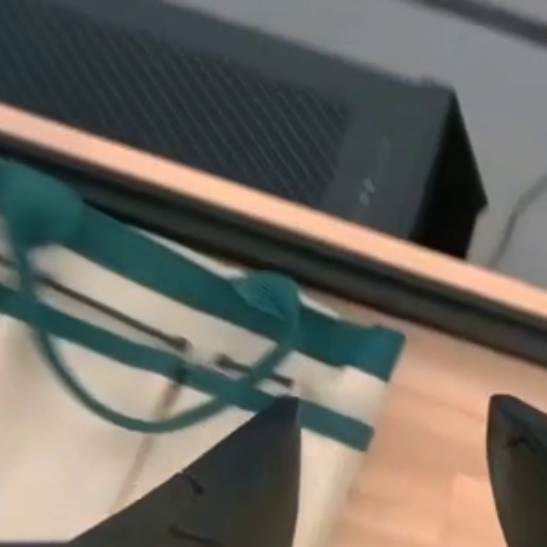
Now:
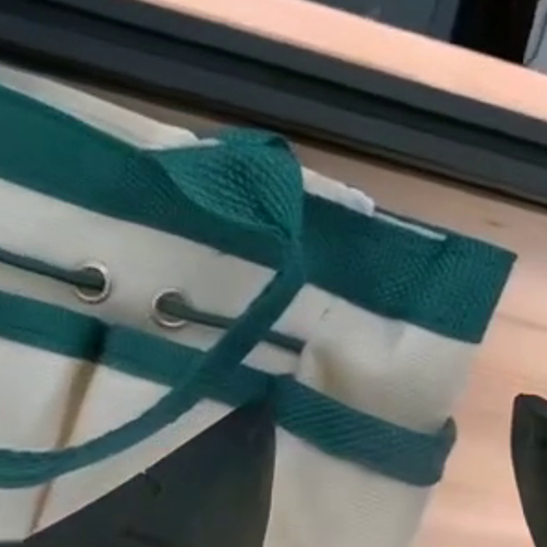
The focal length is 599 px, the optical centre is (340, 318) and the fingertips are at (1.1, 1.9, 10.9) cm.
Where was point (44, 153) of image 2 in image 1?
[173, 277]
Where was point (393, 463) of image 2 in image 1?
[343, 444]
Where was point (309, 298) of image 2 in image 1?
[294, 357]
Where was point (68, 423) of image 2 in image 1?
[165, 409]
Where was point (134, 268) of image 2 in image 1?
[203, 339]
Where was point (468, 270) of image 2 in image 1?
[382, 343]
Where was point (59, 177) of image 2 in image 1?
[177, 289]
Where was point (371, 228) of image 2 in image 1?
[333, 322]
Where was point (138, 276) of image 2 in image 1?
[204, 343]
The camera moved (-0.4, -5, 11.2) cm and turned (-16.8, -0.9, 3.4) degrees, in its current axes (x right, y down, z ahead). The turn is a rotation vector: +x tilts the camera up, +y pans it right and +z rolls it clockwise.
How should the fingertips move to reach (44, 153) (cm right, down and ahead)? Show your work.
In image 1: (173, 277)
Lens distortion: small
With the camera's turn undone = (173, 277) rotated by (16.8, 0.9, -3.4) degrees = (165, 103)
Parallax in x = 165 - 44 = 121 px
Pixels from centre = 165 - 340 = -175 px
Depth = (focal length · move right - pixels from centre · move ahead) / parallax = (599 · (-0.4) - (-175) · 11.2) / 121 = (-239.6 - (-1960)) / 121 = 1720.4 / 121 = 14.2 cm
Right of the camera = (x - centre x) · depth / focal length = (44 - 340) · 14.2 / 599 = -7.0 cm
Down from the camera = (y - centre y) · depth / focal length = (153 - 318) · 14.2 / 599 = -3.9 cm
From the fingertips = (right, down, depth) - fingertips = (-7.0, -3.9, 14.2) - (1.1, 1.9, 10.9) = (-8.1, -5.8, 3.3) cm
Between the fingers? no
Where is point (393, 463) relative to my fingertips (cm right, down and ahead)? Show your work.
In image 1: (343, 444)
Lens distortion: small
With the camera's turn undone = (343, 444) rotated by (16.8, 0.9, -3.4) degrees = (354, 266)
Parallax in y = 266 - 463 = -197 px
Pixels from centre = 266 - 318 = -52 px
Depth = (focal length · move down - pixels from centre · move ahead) / parallax = (599 · (-5) - (-52) · 11.2) / (-197) = (-2995 - (-582.4)) / (-197) = -2412.6 / (-197) = 12.2 cm
Right of the camera = (x - centre x) · depth / focal length = (393 - 340) · 12.2 / 599 = 1.1 cm
Down from the camera = (y - centre y) · depth / focal length = (463 - 318) · 12.2 / 599 = 3.0 cm
From the fingertips = (right, down, depth) - fingertips = (1.1, 3.0, 12.2) - (1.1, 1.9, 10.9) = (0.0, 1.1, 1.3) cm
Between the fingers? maybe
